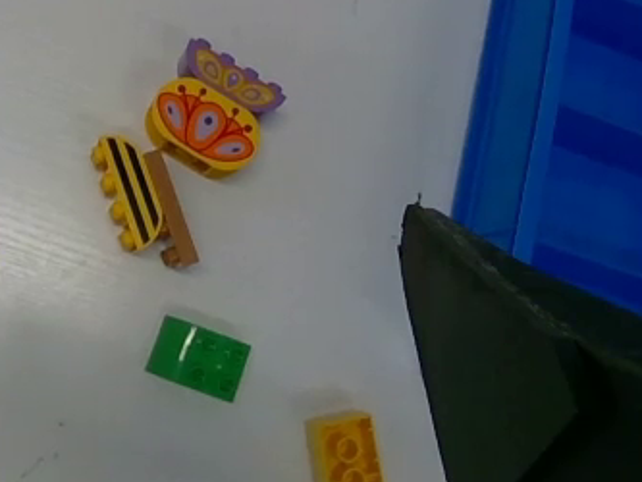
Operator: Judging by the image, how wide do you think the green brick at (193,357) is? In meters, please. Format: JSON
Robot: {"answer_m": 0.030}
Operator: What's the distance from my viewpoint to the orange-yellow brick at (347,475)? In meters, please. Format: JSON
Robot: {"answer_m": 0.405}
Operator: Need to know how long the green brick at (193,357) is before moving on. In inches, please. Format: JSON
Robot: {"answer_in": 1.9}
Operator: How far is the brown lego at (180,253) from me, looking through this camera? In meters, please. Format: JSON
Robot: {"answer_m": 0.396}
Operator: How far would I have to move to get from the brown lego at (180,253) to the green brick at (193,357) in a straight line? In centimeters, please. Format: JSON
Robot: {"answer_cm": 5.5}
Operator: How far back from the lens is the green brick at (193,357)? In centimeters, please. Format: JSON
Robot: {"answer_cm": 39.7}
